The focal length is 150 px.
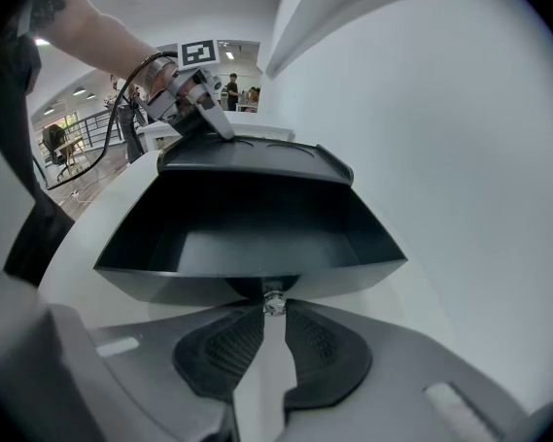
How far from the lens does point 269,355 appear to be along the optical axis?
0.09 metres

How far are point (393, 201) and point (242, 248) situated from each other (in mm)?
298

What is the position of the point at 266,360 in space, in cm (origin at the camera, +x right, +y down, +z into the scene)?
(-0.7, 11.1, 8.8)

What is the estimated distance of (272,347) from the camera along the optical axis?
9.7 centimetres

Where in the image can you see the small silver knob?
[273,300]

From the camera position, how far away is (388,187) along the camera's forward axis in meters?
0.26

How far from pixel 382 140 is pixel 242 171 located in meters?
0.32

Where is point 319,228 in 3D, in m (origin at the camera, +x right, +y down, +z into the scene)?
(0.060, 0.011, 0.201)

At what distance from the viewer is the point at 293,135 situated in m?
0.89

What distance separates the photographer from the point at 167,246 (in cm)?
14.4

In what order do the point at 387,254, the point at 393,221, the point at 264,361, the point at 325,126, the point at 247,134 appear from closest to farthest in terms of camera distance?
1. the point at 264,361
2. the point at 387,254
3. the point at 393,221
4. the point at 325,126
5. the point at 247,134

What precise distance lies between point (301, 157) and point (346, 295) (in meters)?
0.19

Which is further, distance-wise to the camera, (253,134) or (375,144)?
(253,134)

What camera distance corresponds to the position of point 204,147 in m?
0.18

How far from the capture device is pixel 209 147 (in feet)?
0.61

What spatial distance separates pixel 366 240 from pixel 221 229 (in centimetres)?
18.0

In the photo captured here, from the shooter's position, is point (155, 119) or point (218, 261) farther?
point (155, 119)

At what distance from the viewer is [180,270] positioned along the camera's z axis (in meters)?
0.13
